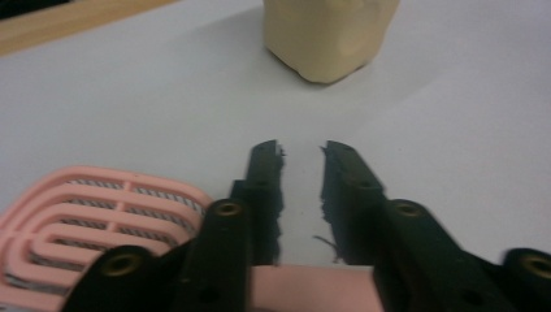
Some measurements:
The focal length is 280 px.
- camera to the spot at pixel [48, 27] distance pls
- Roughly 283 mm
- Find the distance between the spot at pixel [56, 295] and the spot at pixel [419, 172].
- Roughly 204 mm
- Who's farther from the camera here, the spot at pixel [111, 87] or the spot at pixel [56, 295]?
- The spot at pixel [111, 87]
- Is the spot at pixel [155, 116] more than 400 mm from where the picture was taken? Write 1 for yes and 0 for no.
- 0
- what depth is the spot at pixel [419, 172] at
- Roughly 190 mm
